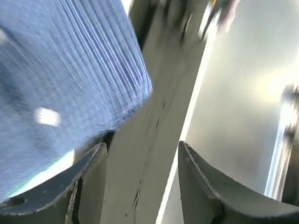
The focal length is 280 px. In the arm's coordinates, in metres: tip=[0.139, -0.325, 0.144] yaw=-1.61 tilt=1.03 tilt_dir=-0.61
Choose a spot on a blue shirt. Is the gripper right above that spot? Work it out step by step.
Blue shirt: at (21, 64)
Going straight down, the gripper lands at: (64, 132)
Gap right in the picture ≈ -0.031 m
Gap up in the picture ≈ 0.052 m
Picture right, in the arm's axes = (cos(yaw), sin(yaw)) = (cos(-1.61), sin(-1.61)) = (-0.039, -0.999)
Picture up, in the arm's axes = (-sin(yaw), cos(yaw)) = (0.999, -0.039)
Move = gap right × picture right + gap up × picture up = -0.031 × (-0.039, -0.999) + 0.052 × (0.999, -0.039) = (0.053, 0.029) m
Target = tip + move = (0.139, -0.325) + (0.053, 0.029) = (0.192, -0.296) m
Length of the move = √(0.053² + 0.029²) = 0.060 m
Lined up (within 0.02 m)? 0.060 ≥ 0.02, so no
